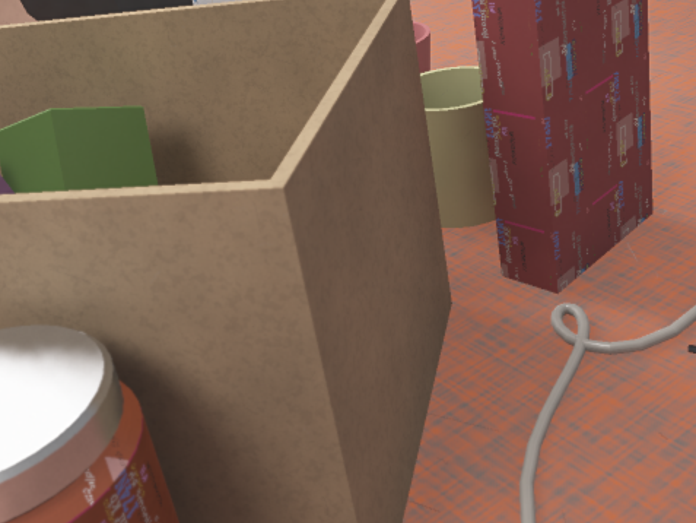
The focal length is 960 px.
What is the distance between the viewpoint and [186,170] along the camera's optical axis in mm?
493

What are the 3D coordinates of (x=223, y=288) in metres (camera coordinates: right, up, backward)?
(-0.036, -0.008, -0.279)

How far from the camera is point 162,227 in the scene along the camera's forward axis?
0.893ft

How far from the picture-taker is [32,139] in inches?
16.47

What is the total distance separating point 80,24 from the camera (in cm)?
46.3

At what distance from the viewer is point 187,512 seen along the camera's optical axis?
33.2 centimetres

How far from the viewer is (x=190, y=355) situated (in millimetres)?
295

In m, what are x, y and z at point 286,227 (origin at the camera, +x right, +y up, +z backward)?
(-0.017, 0.009, -0.263)

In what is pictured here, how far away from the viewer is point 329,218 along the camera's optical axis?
297mm

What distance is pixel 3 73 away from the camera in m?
0.487

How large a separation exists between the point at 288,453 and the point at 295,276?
0.219ft
